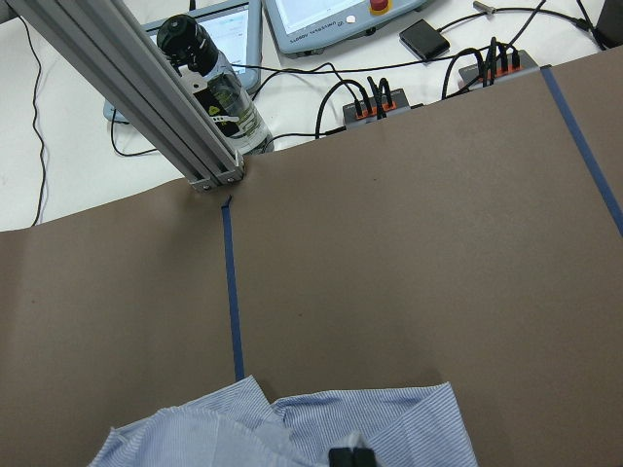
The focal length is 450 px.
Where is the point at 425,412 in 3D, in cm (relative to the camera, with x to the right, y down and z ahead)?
(10.0, 15.9, 39.8)

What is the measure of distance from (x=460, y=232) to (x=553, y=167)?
0.381 ft

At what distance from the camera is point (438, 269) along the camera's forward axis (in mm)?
453

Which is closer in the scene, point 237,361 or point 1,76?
point 237,361

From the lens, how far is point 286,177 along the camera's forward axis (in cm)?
54.9

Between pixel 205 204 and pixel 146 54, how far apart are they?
8.28 inches

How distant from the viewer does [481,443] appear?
0.38 m

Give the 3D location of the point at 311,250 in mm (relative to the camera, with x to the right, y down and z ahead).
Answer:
(-2, 21, 501)

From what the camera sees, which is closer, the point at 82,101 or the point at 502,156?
the point at 502,156

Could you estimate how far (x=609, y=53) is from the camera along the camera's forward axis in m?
0.50

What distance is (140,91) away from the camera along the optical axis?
1.389 ft

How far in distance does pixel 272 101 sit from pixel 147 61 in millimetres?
362

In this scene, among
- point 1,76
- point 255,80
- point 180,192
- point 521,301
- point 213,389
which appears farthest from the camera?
point 1,76

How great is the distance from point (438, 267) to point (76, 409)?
1.396 ft

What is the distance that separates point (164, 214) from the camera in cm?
57.7

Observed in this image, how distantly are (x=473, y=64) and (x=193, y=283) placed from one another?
0.49 m

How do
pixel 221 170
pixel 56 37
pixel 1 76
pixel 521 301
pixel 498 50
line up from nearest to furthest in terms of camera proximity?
1. pixel 56 37
2. pixel 521 301
3. pixel 221 170
4. pixel 498 50
5. pixel 1 76

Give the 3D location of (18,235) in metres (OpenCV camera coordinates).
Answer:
(-0.416, 0.005, 0.633)

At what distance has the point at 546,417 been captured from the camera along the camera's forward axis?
37.8 centimetres

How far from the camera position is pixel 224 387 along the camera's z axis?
0.46 m

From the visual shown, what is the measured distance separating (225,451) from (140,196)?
416 mm

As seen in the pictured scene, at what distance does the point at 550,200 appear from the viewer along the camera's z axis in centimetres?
45.1

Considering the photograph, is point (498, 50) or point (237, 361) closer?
point (237, 361)
